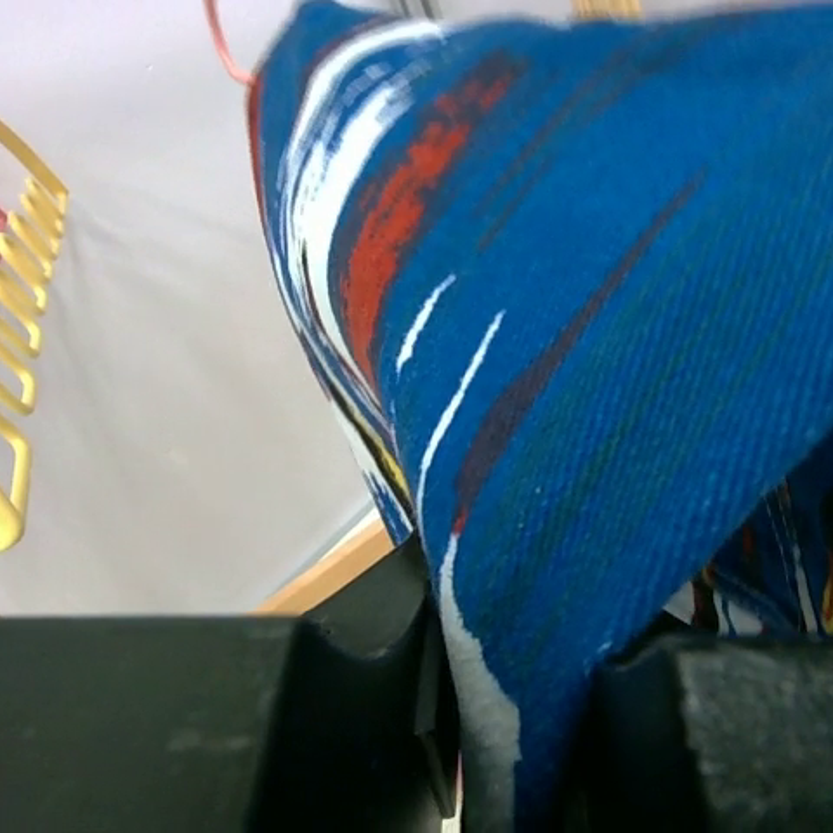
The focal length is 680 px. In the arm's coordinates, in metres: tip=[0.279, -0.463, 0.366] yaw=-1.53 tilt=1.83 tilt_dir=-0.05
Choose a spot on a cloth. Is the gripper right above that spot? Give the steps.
Cloth: pixel (642, 294)
Going straight down, the gripper lands at: (492, 504)
Gap right in the image ≈ 0.039 m
Gap up in the image ≈ -0.039 m (measured in the arm's xy plane; from this camera angle, the point appears above the landing spot)
Image right, in the arm's axes = (cos(yaw), sin(yaw)) = (cos(-1.53), sin(-1.53)) = (0.041, -0.999)
Image up, in the arm's axes = (-sin(yaw), cos(yaw)) = (0.999, 0.041)
Move = gap right * image right + gap up * image up = 0.039 * (0.041, -0.999) + (-0.039) * (0.999, 0.041) = (-0.037, -0.041) m
Target = tip + move = (0.279, -0.463) + (-0.037, -0.041) = (0.242, -0.504) m
Length of the move = sqrt((-0.037)^2 + (-0.041)^2) = 0.055 m
Lined up (within 0.02 m)? 0.055 >= 0.02, so no
